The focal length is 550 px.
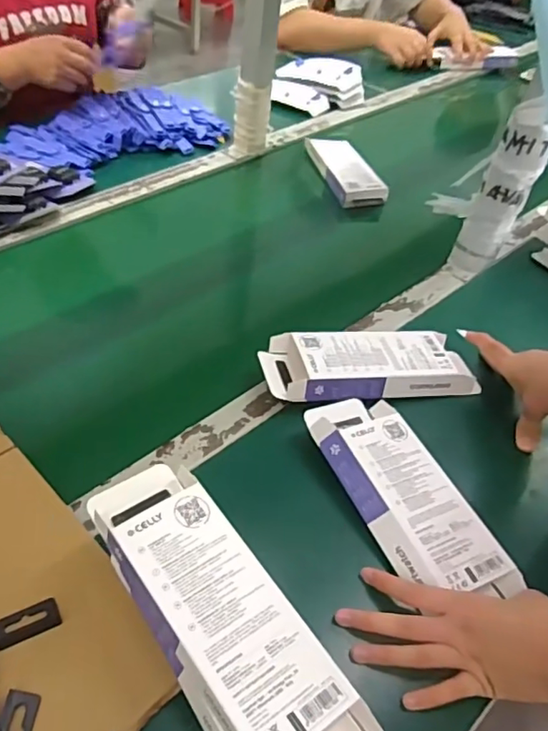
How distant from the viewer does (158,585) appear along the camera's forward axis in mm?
322

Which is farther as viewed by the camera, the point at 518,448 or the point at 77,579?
the point at 518,448

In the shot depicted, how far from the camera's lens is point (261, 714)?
28.5cm

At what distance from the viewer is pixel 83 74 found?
3.188 ft

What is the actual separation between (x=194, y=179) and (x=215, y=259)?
5.41 inches

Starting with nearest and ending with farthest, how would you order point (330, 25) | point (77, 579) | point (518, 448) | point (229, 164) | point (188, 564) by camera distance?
1. point (188, 564)
2. point (77, 579)
3. point (518, 448)
4. point (229, 164)
5. point (330, 25)

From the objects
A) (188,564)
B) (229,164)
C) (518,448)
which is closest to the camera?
(188,564)

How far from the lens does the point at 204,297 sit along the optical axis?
0.932 metres

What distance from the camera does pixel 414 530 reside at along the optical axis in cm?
46.0

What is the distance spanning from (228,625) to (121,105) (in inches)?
37.40

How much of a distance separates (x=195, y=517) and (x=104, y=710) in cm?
14.6

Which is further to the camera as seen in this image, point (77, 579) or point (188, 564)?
point (77, 579)

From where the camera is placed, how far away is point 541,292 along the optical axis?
33.87 inches

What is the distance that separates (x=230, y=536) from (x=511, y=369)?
1.219ft

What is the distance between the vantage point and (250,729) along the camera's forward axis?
0.279 metres

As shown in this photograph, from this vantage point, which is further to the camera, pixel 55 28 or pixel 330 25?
pixel 330 25

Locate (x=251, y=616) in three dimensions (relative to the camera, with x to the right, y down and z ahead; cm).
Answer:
(-1.6, 15.8, 32.2)

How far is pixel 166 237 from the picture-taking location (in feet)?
3.234

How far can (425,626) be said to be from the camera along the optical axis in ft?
1.309

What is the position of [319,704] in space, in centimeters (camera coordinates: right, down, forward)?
(2.4, 19.8, 29.7)

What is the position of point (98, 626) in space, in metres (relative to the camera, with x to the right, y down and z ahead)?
(-0.134, 0.198, 0.376)

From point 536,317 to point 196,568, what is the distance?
705mm

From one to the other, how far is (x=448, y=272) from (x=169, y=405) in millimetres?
470
